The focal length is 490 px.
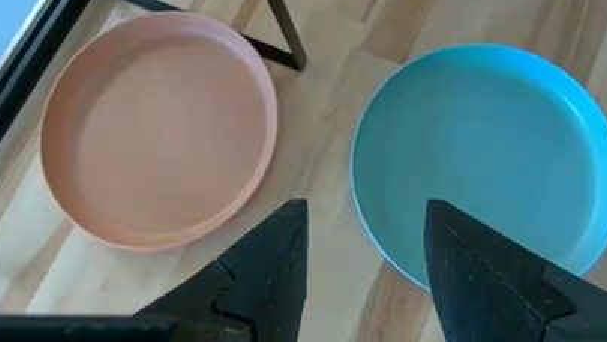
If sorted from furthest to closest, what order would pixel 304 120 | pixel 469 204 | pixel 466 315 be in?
1. pixel 304 120
2. pixel 469 204
3. pixel 466 315

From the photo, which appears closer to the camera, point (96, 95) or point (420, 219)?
point (420, 219)

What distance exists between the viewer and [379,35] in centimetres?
38.5

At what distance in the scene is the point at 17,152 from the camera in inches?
15.88

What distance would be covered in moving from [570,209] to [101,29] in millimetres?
401

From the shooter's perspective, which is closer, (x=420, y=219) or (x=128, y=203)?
(x=420, y=219)

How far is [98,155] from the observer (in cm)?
39.4

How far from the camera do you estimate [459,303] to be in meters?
0.085

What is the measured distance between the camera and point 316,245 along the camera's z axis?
1.174 ft

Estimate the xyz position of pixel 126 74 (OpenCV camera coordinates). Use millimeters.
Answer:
(-146, -80, 403)

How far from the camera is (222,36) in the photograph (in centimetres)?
39.0

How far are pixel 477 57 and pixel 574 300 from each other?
327 mm

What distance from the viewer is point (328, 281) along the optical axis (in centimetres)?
35.1

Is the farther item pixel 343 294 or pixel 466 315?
pixel 343 294

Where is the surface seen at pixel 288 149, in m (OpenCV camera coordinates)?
(-0.011, -0.017, 0.375)

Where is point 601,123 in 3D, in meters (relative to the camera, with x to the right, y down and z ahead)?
(0.211, -0.033, 0.329)

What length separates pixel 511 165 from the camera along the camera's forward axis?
34.8cm

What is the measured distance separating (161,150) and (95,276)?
10.5 cm

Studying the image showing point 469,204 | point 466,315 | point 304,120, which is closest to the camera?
point 466,315

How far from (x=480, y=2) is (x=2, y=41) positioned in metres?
1.502

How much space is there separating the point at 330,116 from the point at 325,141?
2.1cm

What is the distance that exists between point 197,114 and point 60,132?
4.23 inches

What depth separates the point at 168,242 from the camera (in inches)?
14.34
